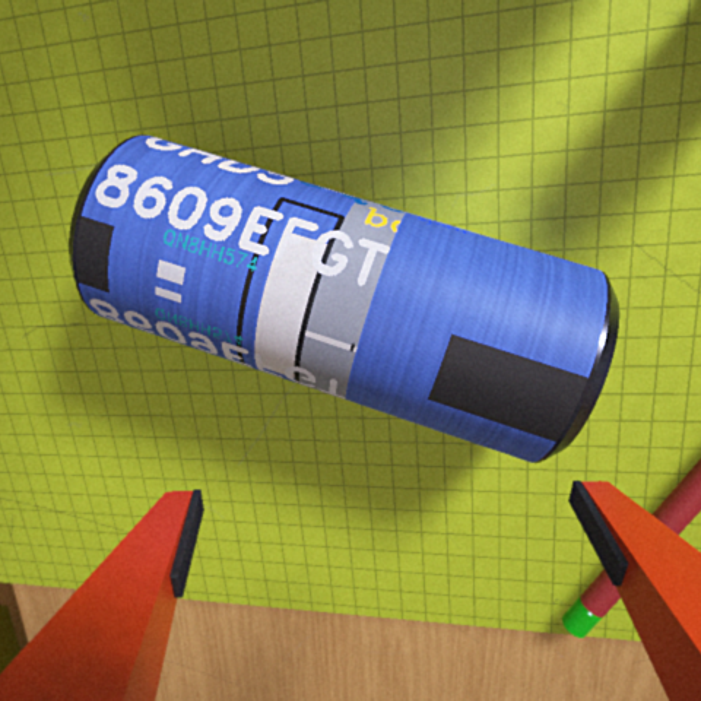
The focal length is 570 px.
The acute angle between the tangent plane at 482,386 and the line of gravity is 86°.
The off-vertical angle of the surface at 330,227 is 39°.
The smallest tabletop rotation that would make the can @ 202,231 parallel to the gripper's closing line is 16°.
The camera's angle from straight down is 22°.
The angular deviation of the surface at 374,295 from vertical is 67°.
